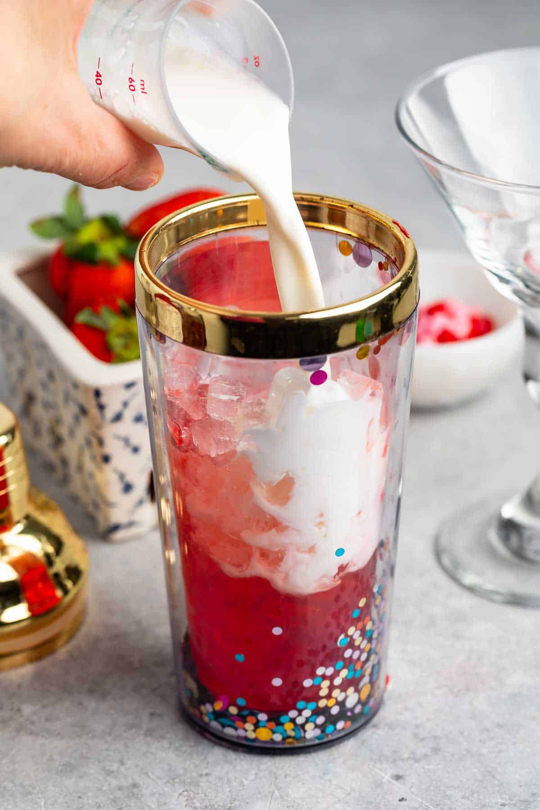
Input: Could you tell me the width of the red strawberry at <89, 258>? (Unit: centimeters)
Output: around 3.8 cm
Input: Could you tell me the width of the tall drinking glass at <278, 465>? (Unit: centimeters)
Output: around 7.6 cm
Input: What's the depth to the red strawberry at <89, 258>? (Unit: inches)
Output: around 25.5 in
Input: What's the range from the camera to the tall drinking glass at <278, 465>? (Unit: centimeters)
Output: around 47.0 cm
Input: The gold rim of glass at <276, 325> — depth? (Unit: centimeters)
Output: around 44.4 cm
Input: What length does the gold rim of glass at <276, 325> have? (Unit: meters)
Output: around 0.082 m
